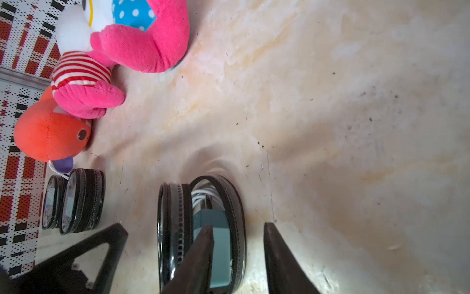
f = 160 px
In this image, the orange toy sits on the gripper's left.
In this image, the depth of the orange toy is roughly 28.5 cm.
